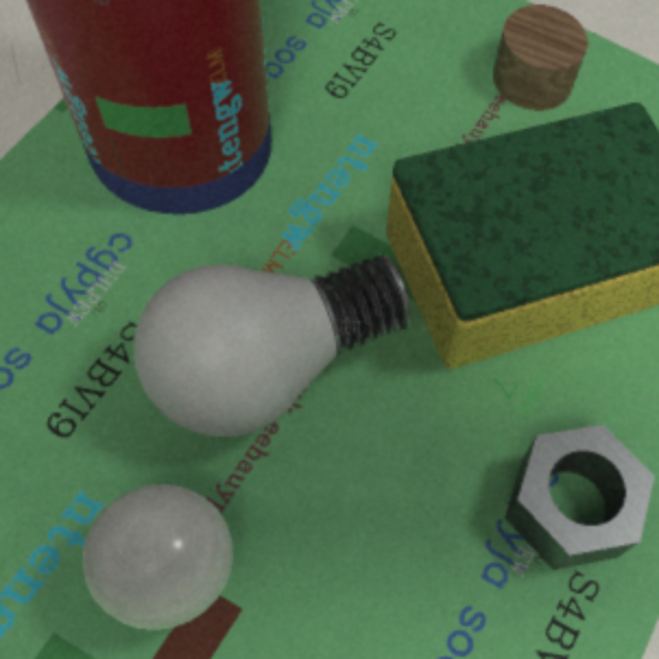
Q: I need the depth offset of point (404,44) relative to point (138,572), please. Answer in inches. Reply in plain English.
A: From the viewpoint, point (404,44) is farther than point (138,572) by approximately 5.7 inches.
Q: Under 5 inches from the camera, point (590,230)?
A: no
Q: the depth at the nut at (601,470)? Answer in inches. Reply in plain English.
A: The distance from the camera to the nut at (601,470) is 9.8 inches.
Q: depth check: the ball at (158,557) beyond the sponge at (544,232)?
A: no
Q: In terms of distance from the camera, by what margin does the cylinder at (540,57) exceed point (404,638)? Answer in inches. Reply in plain English.
A: The extra depth of the cylinder at (540,57) over point (404,638) is 3.4 inches.
